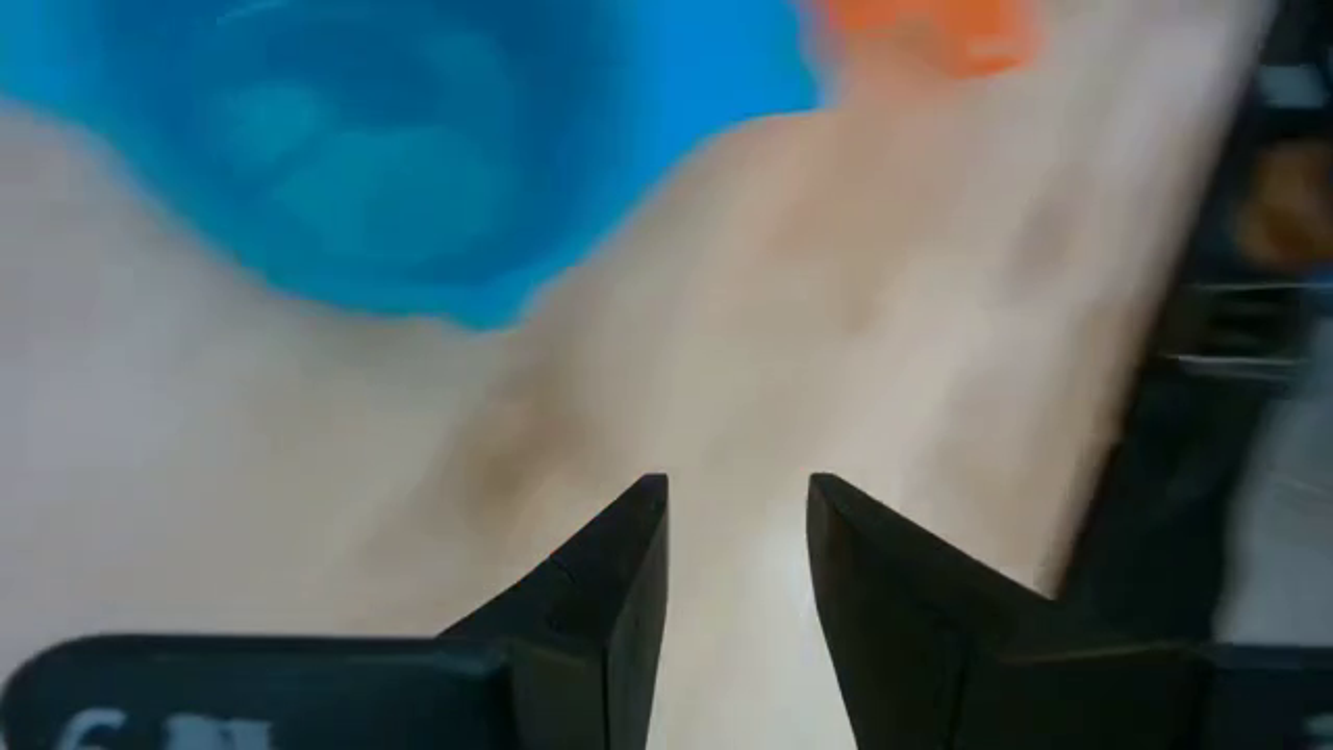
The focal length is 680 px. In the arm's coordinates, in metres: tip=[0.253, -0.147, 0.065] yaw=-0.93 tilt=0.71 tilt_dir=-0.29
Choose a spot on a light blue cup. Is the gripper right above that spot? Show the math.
Light blue cup: at (409, 146)
Spot straight below the gripper: (555, 472)
Error right in the picture ~ -0.036 m
Error up in the picture ~ 0.074 m
Picture right, in the arm's axes = (cos(yaw), sin(yaw)) = (cos(-0.93), sin(-0.93)) = (0.598, -0.802)
Picture up, in the arm's axes = (-sin(yaw), cos(yaw)) = (0.802, 0.598)
Move = error right * picture right + error up * picture up = -0.036 * (0.598, -0.802) + 0.074 * (0.802, 0.598) = (0.038, 0.073) m
Target = tip + move = (0.253, -0.147) + (0.038, 0.073) = (0.291, -0.074) m
Distance to move = sqrt(0.038**2 + 0.073**2) = 0.082 m
Lined up (within 0.02 m)? 0.082 >= 0.02, so no
